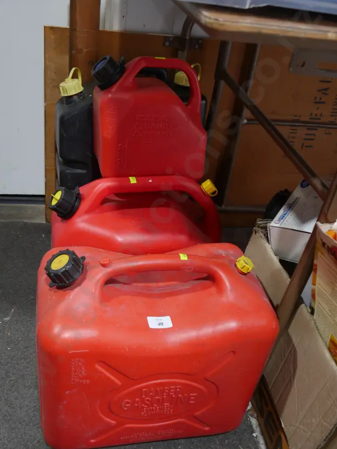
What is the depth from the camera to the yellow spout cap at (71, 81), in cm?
127.0
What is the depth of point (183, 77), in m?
1.328
